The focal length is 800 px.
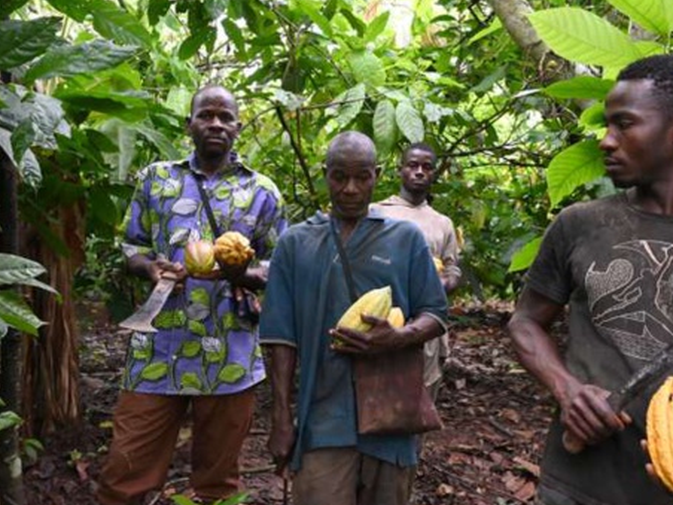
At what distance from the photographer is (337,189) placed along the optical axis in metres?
2.31

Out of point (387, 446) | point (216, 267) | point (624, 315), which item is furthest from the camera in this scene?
point (216, 267)

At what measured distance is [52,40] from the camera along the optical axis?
5.13 ft

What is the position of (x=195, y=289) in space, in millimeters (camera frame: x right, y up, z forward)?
(-481, -128, 2775)

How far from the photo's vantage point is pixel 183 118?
339 centimetres

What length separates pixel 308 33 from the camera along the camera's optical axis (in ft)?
12.4

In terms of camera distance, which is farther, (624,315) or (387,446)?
(387,446)

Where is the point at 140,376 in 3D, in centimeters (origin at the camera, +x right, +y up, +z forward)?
(-65, -41, 272)

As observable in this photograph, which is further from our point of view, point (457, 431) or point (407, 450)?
point (457, 431)

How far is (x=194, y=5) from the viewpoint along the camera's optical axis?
309 cm

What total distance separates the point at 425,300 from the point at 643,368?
0.91 metres

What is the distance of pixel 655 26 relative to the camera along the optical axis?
1.68 m

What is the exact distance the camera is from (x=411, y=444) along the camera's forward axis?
2.30 m

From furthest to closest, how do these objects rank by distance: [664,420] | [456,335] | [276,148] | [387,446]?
[456,335] → [276,148] → [387,446] → [664,420]

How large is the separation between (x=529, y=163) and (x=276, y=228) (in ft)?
7.92

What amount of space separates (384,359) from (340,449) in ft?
0.90

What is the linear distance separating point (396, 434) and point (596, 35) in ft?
3.81

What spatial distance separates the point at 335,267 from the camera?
7.58ft

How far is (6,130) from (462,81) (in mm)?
3685

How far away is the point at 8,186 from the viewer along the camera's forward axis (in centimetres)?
207

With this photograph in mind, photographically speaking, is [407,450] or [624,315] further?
[407,450]

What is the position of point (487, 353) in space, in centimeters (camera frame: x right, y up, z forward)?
(122, -82, 641)

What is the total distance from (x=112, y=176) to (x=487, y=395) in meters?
3.07
